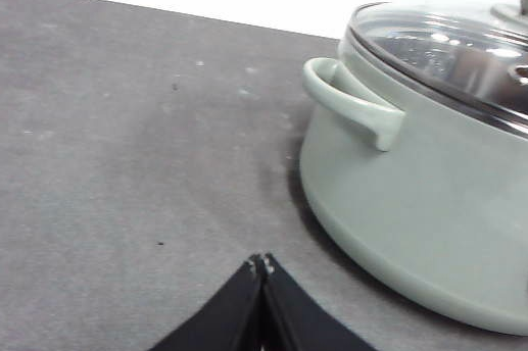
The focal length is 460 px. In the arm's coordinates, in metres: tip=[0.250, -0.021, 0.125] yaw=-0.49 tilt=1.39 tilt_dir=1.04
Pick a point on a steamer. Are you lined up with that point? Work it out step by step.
Steamer: pixel (447, 217)
Where the gripper would land, going straight down: below the image
Gap right in the image ≈ 0.106 m
Gap up in the image ≈ 0.096 m
Image right, in the arm's axes = (cos(yaw), sin(yaw)) = (cos(-0.49), sin(-0.49)) = (0.882, -0.471)
Image up, in the arm's axes = (-sin(yaw), cos(yaw)) = (0.471, 0.882)
Move = gap right × image right + gap up × image up = 0.106 × (0.882, -0.471) + 0.096 × (0.471, 0.882) = (0.139, 0.035) m
New position = tip + move = (0.250, -0.021) + (0.139, 0.035) = (0.389, 0.014) m
Length of the move = √(0.139² + 0.035²) = 0.143 m
Lined up (within 0.02 m)? 0.143 ≥ 0.02, so no
